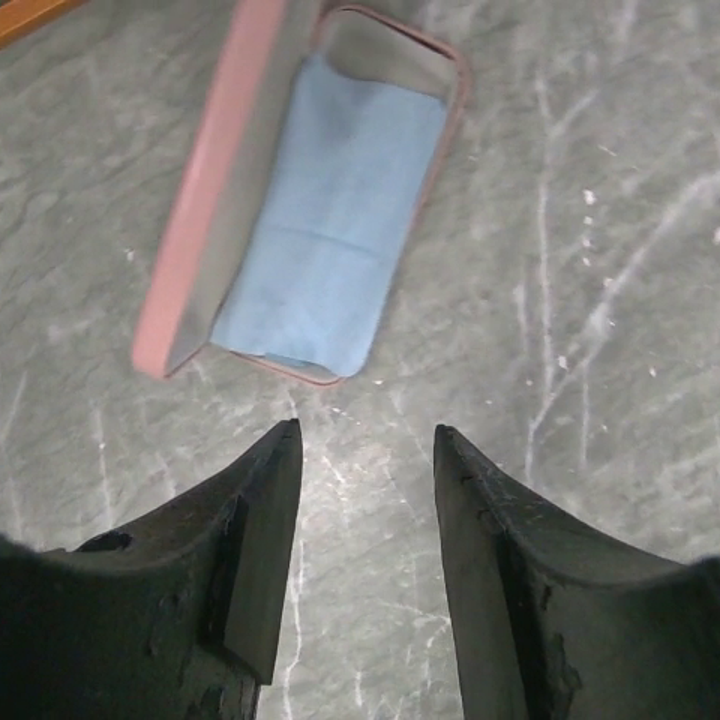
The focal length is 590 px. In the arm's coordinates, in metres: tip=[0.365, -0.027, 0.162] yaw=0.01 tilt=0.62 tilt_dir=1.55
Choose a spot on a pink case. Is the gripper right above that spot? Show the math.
Pink case: at (275, 33)
Spot straight below the gripper: (373, 330)
Gap right in the image ≈ -0.031 m
Gap up in the image ≈ 0.110 m
Image right, in the arm's axes = (cos(yaw), sin(yaw)) = (cos(0.01), sin(0.01)) = (1.000, 0.010)
Image up, in the arm's axes = (-sin(yaw), cos(yaw)) = (-0.010, 1.000)
Move = gap right × image right + gap up × image up = -0.031 × (1.000, 0.010) + 0.110 × (-0.010, 1.000) = (-0.032, 0.110) m
New position = tip + move = (0.365, -0.027) + (-0.032, 0.110) = (0.333, 0.083) m
Distance to move = √((-0.032)² + 0.110²) = 0.115 m
Lined up (within 0.02 m)? 0.115 ≥ 0.02, so no
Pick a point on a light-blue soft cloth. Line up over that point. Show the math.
Light-blue soft cloth: at (359, 141)
Spot straight below the gripper: (373, 330)
Gap right in the image ≈ -0.006 m
Gap up in the image ≈ 0.087 m
Image right, in the arm's axes = (cos(yaw), sin(yaw)) = (cos(0.01), sin(0.01)) = (1.000, 0.010)
Image up, in the arm's axes = (-sin(yaw), cos(yaw)) = (-0.010, 1.000)
Move = gap right × image right + gap up × image up = -0.006 × (1.000, 0.010) + 0.087 × (-0.010, 1.000) = (-0.007, 0.087) m
New position = tip + move = (0.365, -0.027) + (-0.007, 0.087) = (0.358, 0.060) m
Distance to move = √((-0.007)² + 0.087²) = 0.087 m
Already lined up (within 0.02 m)? 0.087 ≥ 0.02, so no
